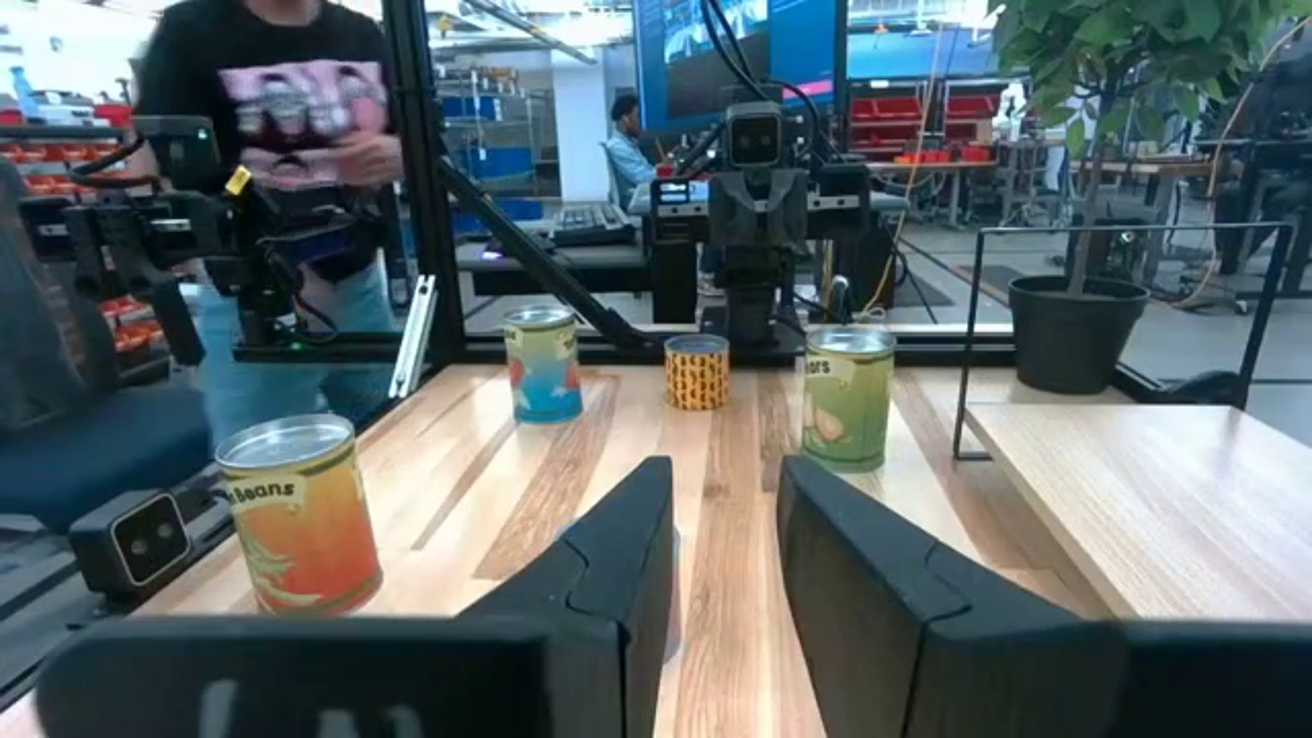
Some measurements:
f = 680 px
For my lab report, what is the width of the silver-topped can at 540,324 (centimeters)? -> 6.1
Can u tell how long the silver-topped can at 540,324 is
[centimeters] -> 10.8
How much is the distance from the small can at 290,464 to the silver-topped can at 540,324 (centimeters)? -> 28.7
Give me the range from the camera to the silver-topped can at 540,324. [centimeters] -> 59.7
From this vantage point, how far off is the small can at 290,464 (centimeters)? -> 33.5
